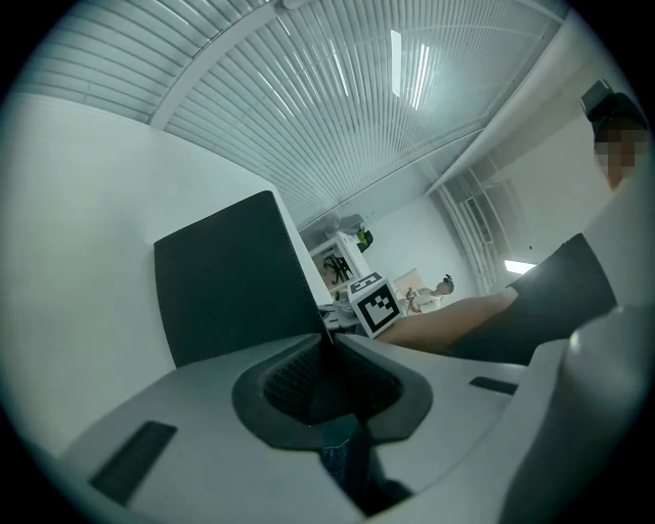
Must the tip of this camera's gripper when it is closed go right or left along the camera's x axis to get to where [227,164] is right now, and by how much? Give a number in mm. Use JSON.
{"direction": "left", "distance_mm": 273}

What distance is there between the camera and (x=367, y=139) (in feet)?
2.212

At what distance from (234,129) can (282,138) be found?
0.595 feet

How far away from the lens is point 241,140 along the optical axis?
37.9 cm

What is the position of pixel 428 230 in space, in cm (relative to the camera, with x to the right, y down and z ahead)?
(261.2, -79.8, 355.6)

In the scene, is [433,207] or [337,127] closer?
[337,127]

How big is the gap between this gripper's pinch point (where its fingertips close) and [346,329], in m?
0.095

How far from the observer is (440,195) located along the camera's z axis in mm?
3182

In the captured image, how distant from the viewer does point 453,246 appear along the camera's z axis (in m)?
3.613

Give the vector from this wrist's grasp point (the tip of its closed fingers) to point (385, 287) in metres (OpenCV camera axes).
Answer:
(0.069, -0.019, 0.086)

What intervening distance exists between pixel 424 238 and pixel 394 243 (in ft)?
2.822

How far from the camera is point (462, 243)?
3585 mm

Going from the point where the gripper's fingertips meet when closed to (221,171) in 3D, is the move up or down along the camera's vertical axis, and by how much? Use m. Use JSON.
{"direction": "up", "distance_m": 0.271}

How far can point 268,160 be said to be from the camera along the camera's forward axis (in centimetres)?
53.2

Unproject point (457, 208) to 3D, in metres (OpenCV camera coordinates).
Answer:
(3.150, -1.289, 2.973)

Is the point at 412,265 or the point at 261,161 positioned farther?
the point at 412,265

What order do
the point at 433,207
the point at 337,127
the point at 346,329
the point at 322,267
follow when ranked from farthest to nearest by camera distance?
1. the point at 433,207
2. the point at 322,267
3. the point at 337,127
4. the point at 346,329

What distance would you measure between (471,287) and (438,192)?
305.9 centimetres

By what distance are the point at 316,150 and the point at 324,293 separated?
61.6cm

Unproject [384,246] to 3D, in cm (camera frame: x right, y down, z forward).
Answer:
(137.9, -37.4, 361.3)

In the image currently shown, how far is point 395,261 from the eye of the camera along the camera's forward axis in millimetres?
3671

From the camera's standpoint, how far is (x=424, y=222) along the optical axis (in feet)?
11.543

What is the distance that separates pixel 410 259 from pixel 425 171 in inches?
97.41

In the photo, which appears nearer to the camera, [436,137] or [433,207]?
[436,137]

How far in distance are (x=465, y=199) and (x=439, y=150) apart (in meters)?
3.051

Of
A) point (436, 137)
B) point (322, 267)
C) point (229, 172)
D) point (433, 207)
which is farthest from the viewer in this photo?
point (433, 207)

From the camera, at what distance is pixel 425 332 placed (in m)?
0.214
